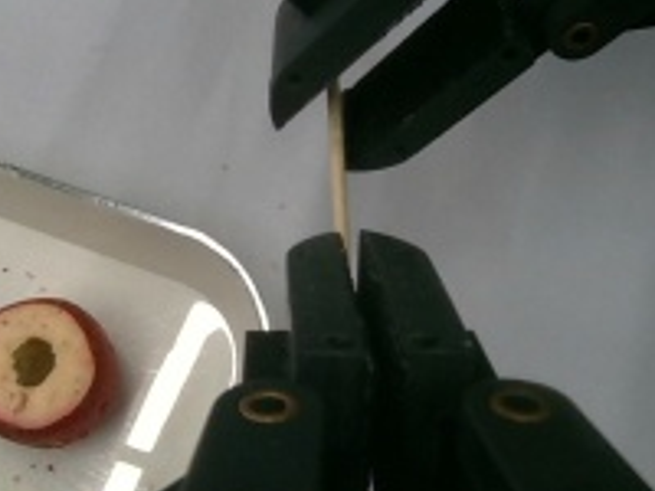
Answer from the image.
Guess how far the cored red slices at column 37, row 368 is from the lens.
Answer:
0.140m.
What depth does the camera see pixel column 424, row 306 at?
Answer:
0.083m.
How much farther from the viewer is pixel column 535, row 175 than pixel column 532, row 456?
Answer:
0.120m.
Is it the case that pixel column 142, row 109 is closer to the camera than pixel column 388, row 466?
Answer:
No.
which one closer to camera, pixel column 355, row 332 or pixel column 561, row 270?
Answer:
Pixel column 355, row 332.
